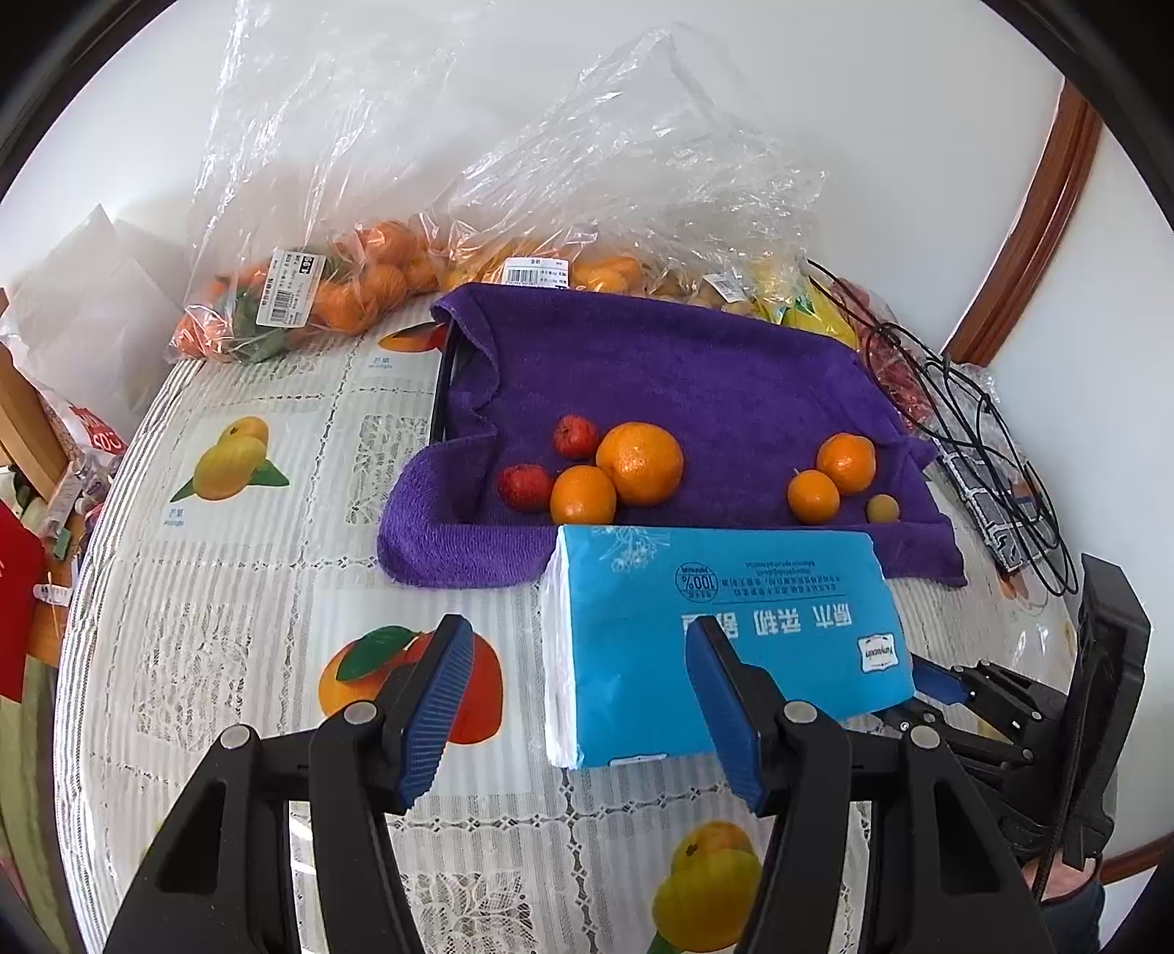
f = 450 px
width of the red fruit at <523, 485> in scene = 0.026 m
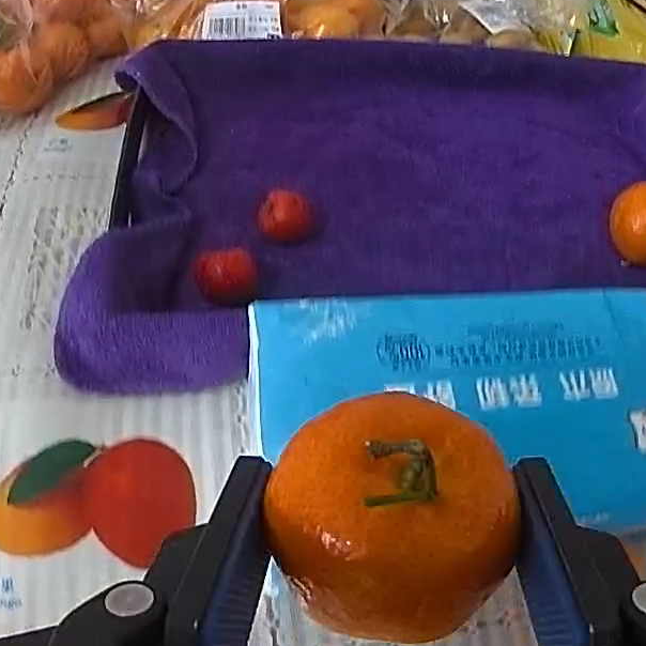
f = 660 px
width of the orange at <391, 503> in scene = 0.040 m
